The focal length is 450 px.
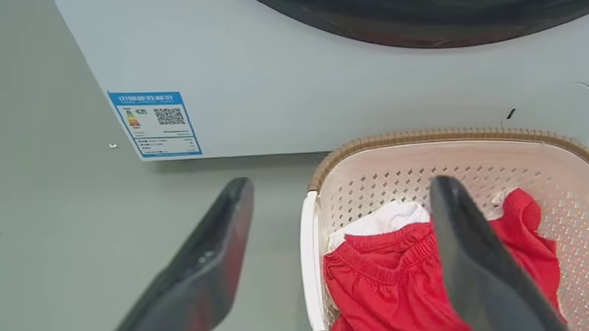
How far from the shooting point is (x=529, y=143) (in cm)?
40.8

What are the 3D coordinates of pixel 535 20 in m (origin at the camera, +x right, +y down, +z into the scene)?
(0.198, -0.119, 0.344)

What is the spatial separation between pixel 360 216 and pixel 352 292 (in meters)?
0.092

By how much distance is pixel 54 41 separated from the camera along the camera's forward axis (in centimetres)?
73.9

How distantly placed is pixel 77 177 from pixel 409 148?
1.380ft

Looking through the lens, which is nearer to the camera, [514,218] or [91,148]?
[514,218]

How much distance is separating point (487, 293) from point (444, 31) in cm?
32.0

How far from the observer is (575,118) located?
0.518 metres

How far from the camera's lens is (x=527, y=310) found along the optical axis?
0.068m

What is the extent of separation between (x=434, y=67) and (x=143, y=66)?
0.937ft

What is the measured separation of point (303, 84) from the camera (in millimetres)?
459

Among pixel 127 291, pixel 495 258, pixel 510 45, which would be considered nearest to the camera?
pixel 495 258

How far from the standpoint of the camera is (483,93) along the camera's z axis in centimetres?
47.2

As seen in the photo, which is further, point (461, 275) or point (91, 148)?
point (91, 148)

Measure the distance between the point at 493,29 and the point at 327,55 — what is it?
0.498 feet

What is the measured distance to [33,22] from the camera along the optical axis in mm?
767

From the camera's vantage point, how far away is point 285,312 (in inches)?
18.86

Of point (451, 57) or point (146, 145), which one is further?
point (146, 145)

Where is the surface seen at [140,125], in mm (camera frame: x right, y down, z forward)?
(-168, -44, 509)

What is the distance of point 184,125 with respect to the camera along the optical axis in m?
0.508

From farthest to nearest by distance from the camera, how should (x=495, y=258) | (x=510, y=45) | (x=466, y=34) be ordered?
(x=510, y=45)
(x=466, y=34)
(x=495, y=258)

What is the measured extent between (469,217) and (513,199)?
412 millimetres

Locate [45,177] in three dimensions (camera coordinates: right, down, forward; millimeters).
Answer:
(-311, 16, 587)
